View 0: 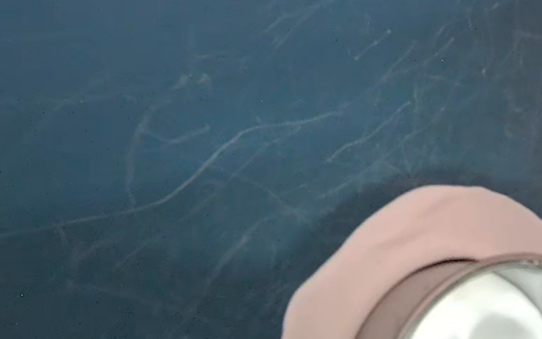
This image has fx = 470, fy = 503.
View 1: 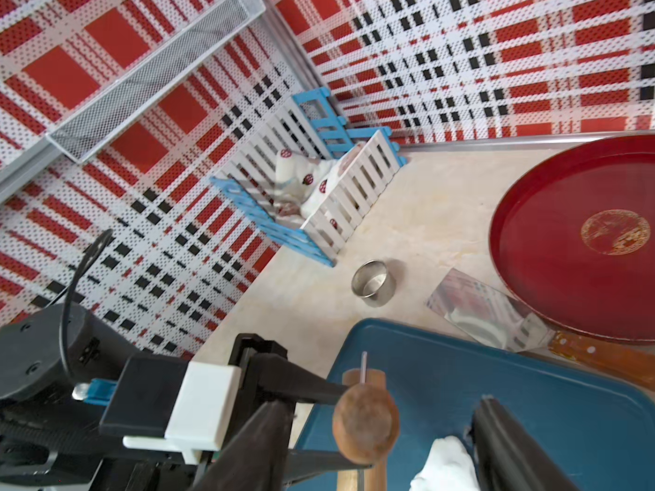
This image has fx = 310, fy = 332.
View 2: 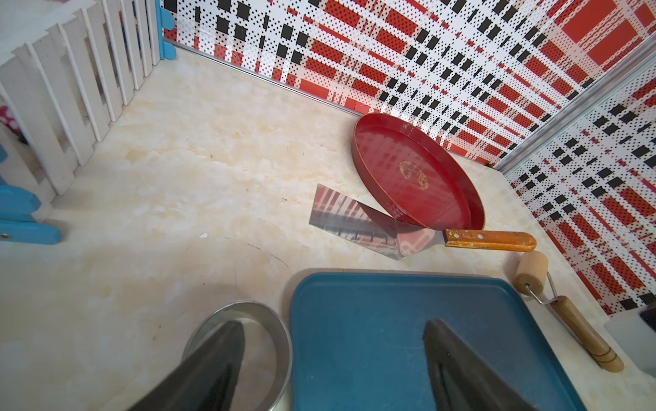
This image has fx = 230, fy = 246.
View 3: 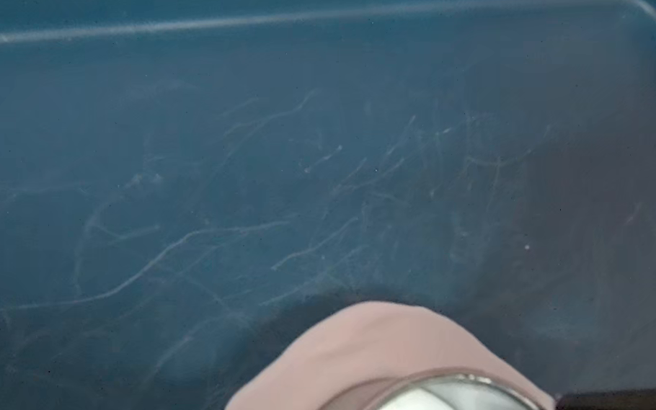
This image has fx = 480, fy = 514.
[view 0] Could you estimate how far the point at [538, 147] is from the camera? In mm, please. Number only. 128
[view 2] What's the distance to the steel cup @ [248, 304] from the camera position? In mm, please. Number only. 172
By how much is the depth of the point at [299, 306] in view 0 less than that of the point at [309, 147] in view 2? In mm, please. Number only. 251
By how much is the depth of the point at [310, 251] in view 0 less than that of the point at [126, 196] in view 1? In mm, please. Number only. 577
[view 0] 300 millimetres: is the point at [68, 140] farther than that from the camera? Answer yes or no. no
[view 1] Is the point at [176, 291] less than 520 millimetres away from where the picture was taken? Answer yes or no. no
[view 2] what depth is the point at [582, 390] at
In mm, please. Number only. 320
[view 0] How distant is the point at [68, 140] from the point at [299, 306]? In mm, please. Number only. 64
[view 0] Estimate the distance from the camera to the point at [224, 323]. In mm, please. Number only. 117
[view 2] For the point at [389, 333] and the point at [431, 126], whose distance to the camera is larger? point at [431, 126]
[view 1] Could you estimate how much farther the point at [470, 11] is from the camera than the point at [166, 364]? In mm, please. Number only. 331
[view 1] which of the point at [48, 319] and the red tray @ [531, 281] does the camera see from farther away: red tray @ [531, 281]
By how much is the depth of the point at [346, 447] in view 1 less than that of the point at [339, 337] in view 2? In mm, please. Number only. 88
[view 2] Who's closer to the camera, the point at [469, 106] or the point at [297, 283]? point at [297, 283]
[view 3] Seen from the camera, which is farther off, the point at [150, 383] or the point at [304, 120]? point at [304, 120]
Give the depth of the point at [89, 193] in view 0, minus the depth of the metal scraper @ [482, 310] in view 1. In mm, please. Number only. -281
